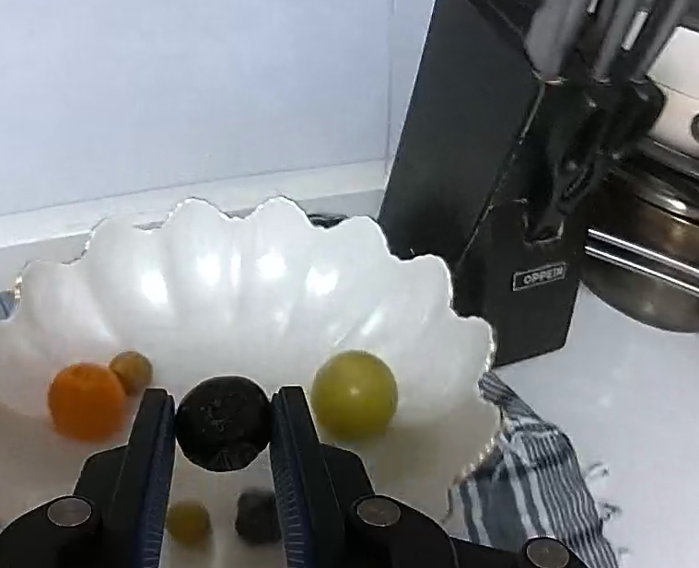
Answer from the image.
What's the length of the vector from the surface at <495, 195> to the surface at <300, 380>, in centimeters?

Approximately 15.6 cm.

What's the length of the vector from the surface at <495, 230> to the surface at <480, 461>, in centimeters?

Approximately 13.1 cm.

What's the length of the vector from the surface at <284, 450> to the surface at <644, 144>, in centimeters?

Approximately 35.0 cm.

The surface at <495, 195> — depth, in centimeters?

Approximately 29.2 cm.

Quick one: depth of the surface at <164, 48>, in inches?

Approximately 13.7 in.

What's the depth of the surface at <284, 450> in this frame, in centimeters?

Approximately 10.2 cm.

